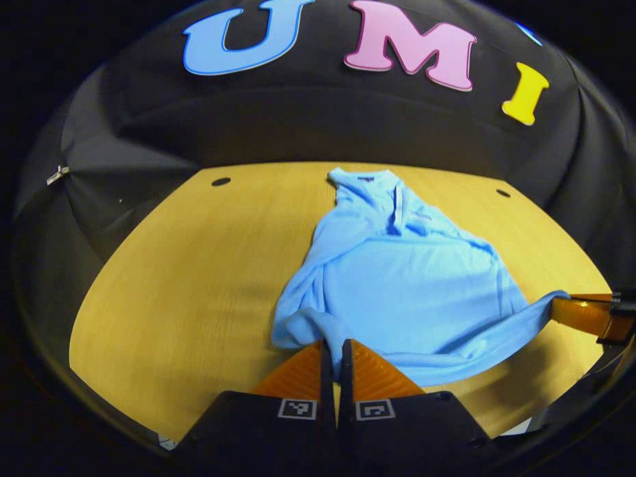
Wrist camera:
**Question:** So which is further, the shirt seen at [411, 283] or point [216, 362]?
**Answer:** The shirt seen at [411, 283]

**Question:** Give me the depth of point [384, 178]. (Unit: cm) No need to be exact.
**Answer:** Around 47 cm

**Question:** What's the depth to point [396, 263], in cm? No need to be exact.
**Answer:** Around 26 cm

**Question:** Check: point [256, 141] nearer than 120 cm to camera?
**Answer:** Yep

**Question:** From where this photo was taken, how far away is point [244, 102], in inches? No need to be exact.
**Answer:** Around 16 in

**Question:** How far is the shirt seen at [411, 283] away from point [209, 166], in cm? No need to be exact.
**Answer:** Around 65 cm

